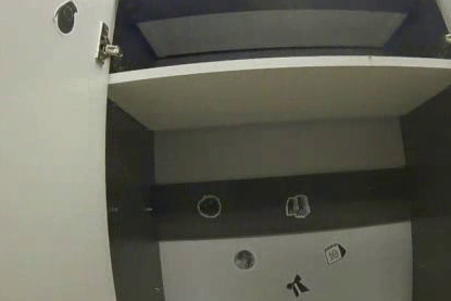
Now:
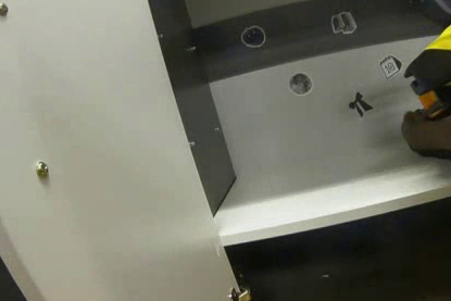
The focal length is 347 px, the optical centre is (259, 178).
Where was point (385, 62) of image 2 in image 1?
[330, 249]
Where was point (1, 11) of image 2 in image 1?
out of view
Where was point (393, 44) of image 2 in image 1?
[342, 232]
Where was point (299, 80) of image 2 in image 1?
[244, 256]
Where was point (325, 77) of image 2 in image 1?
[269, 257]
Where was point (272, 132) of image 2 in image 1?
[208, 298]
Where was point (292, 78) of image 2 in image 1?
[238, 254]
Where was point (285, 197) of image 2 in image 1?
out of view
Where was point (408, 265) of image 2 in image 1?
out of view
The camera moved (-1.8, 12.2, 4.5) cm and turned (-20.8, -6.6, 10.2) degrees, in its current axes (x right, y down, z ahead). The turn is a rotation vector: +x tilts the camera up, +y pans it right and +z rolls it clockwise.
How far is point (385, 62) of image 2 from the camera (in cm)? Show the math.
Match in image 1: (330, 249)
Lens distortion: too large to triangulate
Depth ≈ 56.1 cm
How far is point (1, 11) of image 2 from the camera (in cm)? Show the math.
Match in image 1: out of view, so can't triangulate
Depth ≈ 13.0 cm
